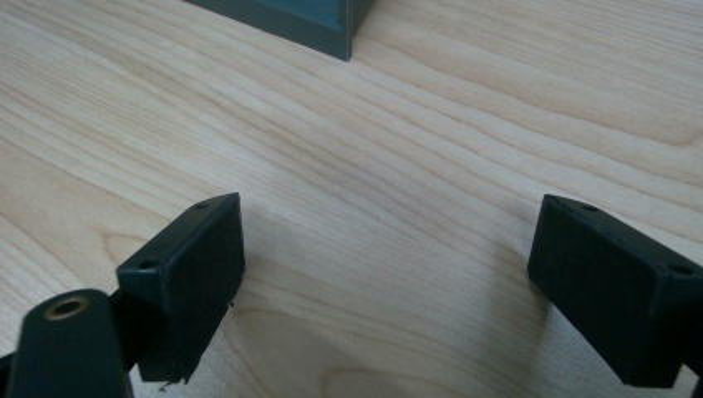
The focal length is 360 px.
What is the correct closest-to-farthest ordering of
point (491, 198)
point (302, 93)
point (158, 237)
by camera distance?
point (158, 237) < point (491, 198) < point (302, 93)

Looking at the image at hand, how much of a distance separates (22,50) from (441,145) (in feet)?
0.552

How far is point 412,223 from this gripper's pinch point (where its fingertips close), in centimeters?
1.1

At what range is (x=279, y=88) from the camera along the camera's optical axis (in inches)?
5.21

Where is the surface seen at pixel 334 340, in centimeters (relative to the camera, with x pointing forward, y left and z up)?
(9.2, 0.4, -3.7)

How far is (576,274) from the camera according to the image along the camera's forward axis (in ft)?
0.242

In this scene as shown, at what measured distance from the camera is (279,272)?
0.101 meters

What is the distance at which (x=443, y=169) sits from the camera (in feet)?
0.379

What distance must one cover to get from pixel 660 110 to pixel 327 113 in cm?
11.8

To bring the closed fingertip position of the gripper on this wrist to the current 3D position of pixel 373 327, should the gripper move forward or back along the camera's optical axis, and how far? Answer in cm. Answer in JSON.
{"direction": "back", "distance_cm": 1.9}

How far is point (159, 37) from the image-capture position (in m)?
0.146

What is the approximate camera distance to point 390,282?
9.9cm

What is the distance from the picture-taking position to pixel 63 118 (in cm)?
12.7

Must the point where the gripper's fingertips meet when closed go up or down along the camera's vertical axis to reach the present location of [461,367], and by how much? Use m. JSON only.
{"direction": "down", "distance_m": 0.035}

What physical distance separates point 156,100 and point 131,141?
1.9cm

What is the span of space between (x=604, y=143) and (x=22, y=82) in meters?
0.211

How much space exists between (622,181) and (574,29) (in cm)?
7.2

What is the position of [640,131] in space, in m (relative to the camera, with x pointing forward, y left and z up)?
(0.122, -0.099, 0.023)

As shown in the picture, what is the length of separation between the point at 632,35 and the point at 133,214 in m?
0.196

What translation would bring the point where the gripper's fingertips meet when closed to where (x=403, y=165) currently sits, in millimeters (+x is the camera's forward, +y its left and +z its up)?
(4, -8, 17)

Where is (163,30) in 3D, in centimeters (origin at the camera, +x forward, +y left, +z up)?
(14.8, 7.8, 7.0)

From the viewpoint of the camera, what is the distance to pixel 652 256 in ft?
0.192

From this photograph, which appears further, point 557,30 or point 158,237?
point 557,30

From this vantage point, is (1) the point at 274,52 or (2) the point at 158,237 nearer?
(2) the point at 158,237

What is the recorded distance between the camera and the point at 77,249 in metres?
0.104

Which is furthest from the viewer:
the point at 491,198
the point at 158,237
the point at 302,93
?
the point at 302,93
